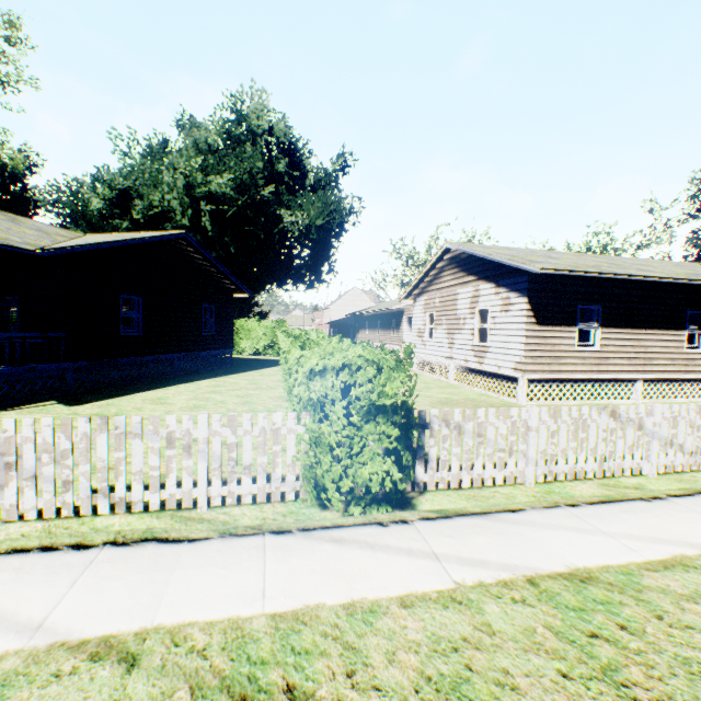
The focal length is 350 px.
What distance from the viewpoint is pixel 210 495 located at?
4688 mm

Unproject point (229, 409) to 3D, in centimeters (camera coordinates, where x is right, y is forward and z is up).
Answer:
(-360, 1042, -174)

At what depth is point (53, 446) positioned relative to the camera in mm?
4234

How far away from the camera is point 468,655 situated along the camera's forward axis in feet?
8.42

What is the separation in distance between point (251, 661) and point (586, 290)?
1422cm

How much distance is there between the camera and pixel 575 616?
9.70ft

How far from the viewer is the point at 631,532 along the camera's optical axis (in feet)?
14.0

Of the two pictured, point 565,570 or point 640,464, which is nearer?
point 565,570

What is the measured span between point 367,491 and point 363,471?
54cm

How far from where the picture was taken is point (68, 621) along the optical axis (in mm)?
2762

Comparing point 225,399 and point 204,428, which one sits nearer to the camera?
point 204,428

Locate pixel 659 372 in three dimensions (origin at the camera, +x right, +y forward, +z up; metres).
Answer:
(11.86, 13.43, -0.86)

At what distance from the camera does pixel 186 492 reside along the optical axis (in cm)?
459

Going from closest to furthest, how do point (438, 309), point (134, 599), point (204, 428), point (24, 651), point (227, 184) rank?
point (24, 651) < point (134, 599) < point (204, 428) < point (438, 309) < point (227, 184)

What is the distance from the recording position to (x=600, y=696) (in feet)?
7.56

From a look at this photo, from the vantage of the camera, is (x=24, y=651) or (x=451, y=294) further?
(x=451, y=294)

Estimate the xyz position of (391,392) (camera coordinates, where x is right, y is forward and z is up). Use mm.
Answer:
(504, 4297, -517)

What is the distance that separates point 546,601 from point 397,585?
51.5 inches

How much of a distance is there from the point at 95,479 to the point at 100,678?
3960 millimetres

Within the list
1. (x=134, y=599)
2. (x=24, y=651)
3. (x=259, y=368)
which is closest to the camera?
(x=24, y=651)

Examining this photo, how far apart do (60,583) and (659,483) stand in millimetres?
8356

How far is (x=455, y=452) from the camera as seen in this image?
538 cm

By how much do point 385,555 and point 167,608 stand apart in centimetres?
204
